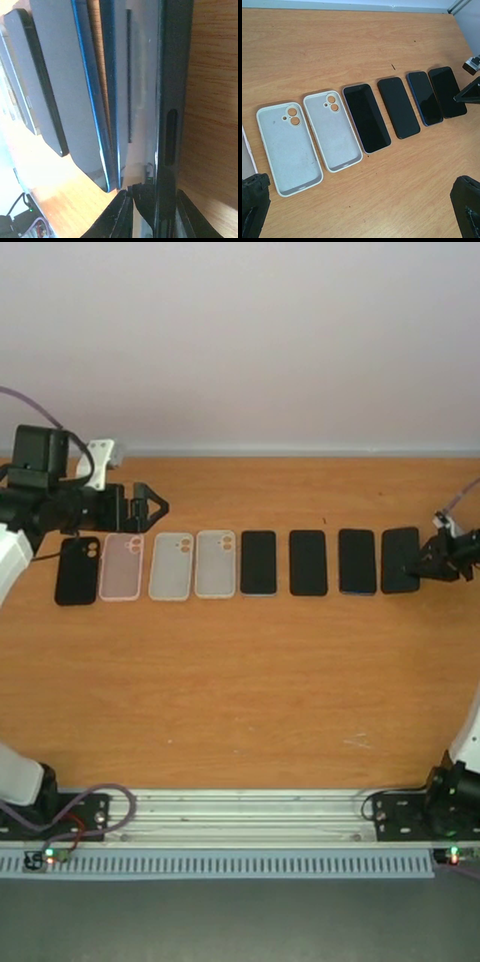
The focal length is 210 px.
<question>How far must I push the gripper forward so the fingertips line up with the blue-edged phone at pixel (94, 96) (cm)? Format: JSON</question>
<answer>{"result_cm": 5.2}</answer>
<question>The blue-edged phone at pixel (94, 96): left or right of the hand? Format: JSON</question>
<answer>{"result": "left"}</answer>
